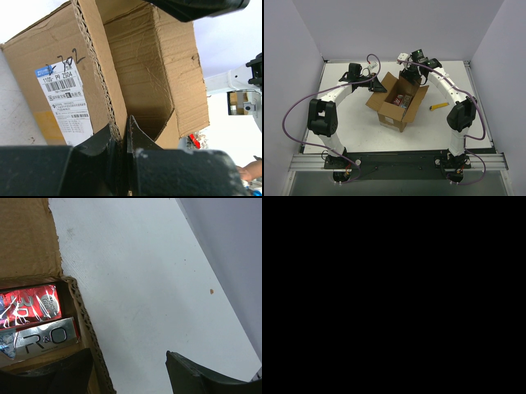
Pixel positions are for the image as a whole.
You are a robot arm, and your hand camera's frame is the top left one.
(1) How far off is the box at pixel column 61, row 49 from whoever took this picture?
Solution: Around 0.189 metres.
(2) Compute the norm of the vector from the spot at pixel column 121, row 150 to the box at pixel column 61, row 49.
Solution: Straight line: 0.149 metres.
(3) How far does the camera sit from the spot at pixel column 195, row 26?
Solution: 0.710 metres.
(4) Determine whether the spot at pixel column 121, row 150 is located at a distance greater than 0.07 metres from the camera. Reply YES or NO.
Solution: YES
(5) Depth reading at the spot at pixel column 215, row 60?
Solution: About 0.772 metres.
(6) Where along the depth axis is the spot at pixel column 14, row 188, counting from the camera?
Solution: Around 0.029 metres.
